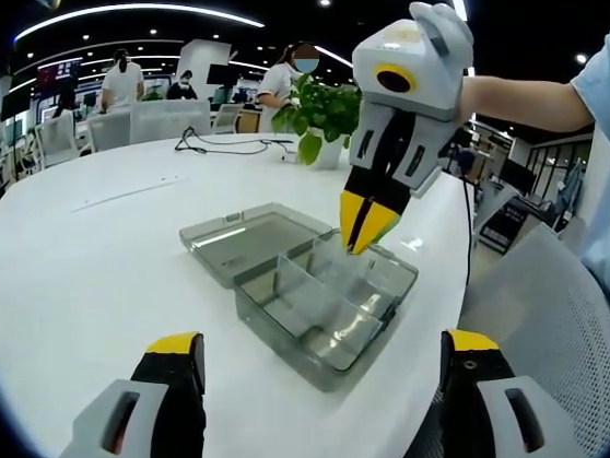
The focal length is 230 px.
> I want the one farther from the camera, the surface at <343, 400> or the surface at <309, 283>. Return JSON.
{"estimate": "surface at <309, 283>"}
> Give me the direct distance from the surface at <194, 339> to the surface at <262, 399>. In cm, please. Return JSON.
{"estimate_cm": 8.6}
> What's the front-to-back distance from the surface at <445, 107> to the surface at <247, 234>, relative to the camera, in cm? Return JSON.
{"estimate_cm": 16.4}
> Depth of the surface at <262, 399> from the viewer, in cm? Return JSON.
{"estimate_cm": 13.4}
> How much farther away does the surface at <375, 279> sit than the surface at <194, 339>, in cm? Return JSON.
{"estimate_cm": 17.3}
